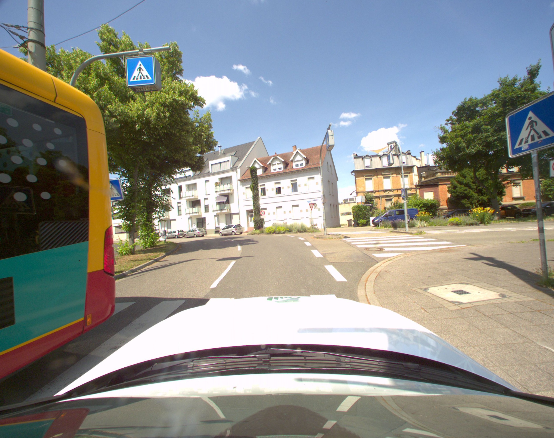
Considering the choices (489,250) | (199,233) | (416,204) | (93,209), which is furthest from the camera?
(199,233)

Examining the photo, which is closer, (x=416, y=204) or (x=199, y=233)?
(x=416, y=204)

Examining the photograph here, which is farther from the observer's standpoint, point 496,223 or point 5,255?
point 496,223

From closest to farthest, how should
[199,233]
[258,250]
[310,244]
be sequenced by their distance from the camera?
1. [258,250]
2. [310,244]
3. [199,233]

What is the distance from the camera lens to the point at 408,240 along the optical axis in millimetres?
10087

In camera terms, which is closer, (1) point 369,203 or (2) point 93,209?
(2) point 93,209

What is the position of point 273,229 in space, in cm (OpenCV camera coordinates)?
(-83, 136, 2361)

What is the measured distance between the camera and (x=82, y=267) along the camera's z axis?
226 cm

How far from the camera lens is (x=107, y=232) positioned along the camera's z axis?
2.56 metres

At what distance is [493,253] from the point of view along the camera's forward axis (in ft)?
19.8

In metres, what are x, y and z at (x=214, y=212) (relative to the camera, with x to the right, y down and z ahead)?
(-11.01, -0.95, 34.60)

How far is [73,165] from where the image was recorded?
99.8 inches

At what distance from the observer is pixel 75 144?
238cm

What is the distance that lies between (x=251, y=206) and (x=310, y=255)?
1019 inches

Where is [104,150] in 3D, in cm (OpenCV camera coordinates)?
(-223, -84, 261)

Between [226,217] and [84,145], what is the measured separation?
3334 centimetres

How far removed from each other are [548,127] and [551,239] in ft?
23.5

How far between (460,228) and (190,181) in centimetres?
3820

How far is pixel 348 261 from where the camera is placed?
21.7ft

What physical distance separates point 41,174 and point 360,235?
47.2 feet

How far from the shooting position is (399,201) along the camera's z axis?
1176 inches

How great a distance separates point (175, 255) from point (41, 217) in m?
9.20

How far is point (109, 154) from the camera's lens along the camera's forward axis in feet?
8.96
